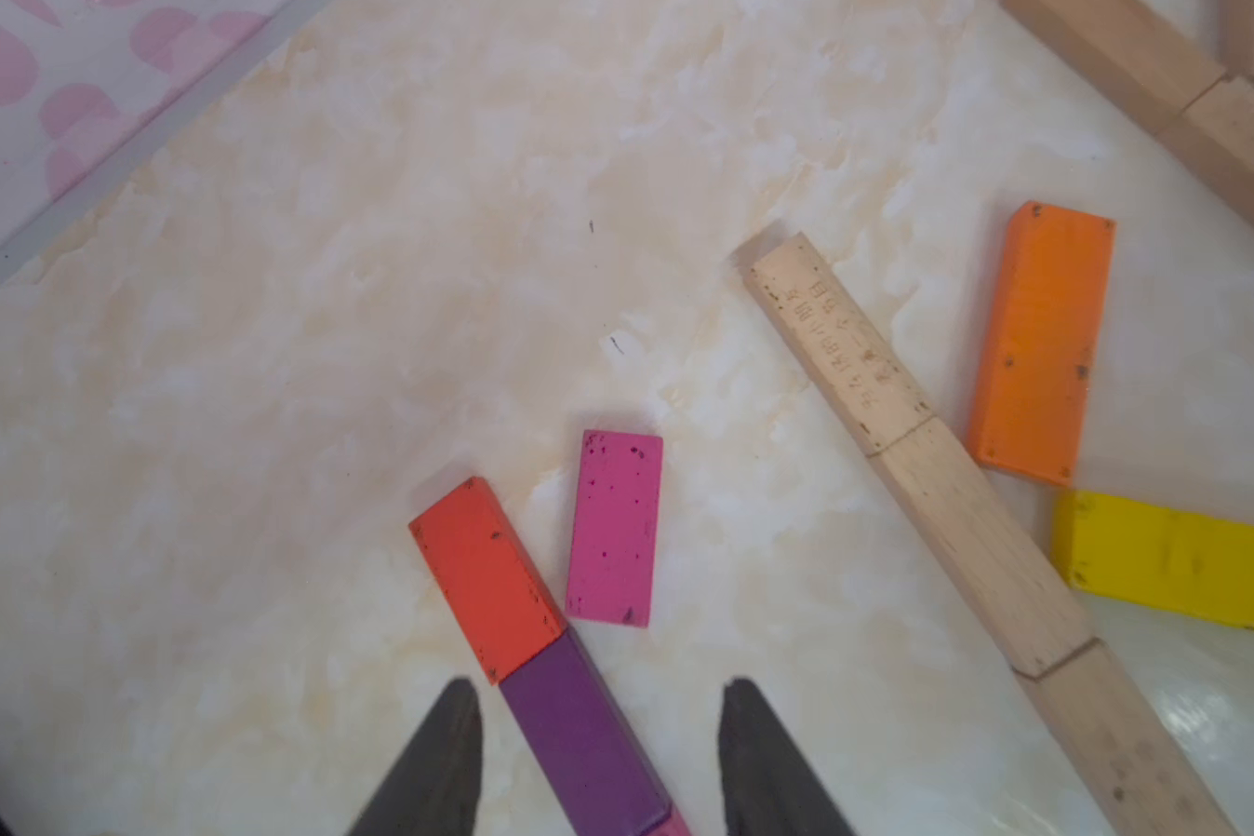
The red block @ (485, 574) from the purple block @ (580, 758), distance?

About 2.5 inches.

the red block @ (485, 574), width

About 1.3 inches.

